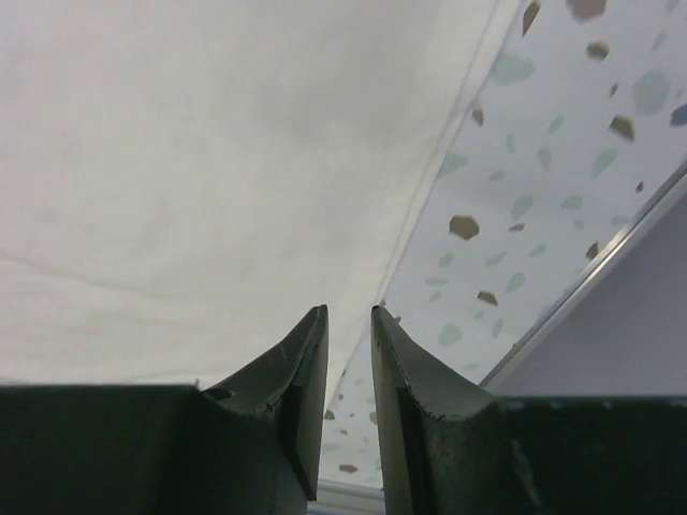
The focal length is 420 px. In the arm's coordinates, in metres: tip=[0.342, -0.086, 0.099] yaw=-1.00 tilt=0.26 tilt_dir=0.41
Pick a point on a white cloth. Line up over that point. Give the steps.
White cloth: pixel (213, 160)
Where the gripper would land: (342, 196)
Offset right in the picture ~ -0.065 m
Offset up in the picture ~ 0.021 m
Picture right, in the arm's axes = (cos(yaw), sin(yaw)) = (cos(-1.00), sin(-1.00)) = (0.540, -0.841)
Picture up, in the arm's axes = (-sin(yaw), cos(yaw)) = (0.841, 0.540)
Move = offset right * picture right + offset up * picture up = -0.065 * (0.540, -0.841) + 0.021 * (0.841, 0.540) = (-0.017, 0.066) m
Goal = tip + move = (0.342, -0.086) + (-0.017, 0.066) = (0.325, -0.020) m
Distance to move = sqrt((-0.017)**2 + 0.066**2) = 0.068 m
Lined up already (within 0.02 m)? 0.068 >= 0.02, so no
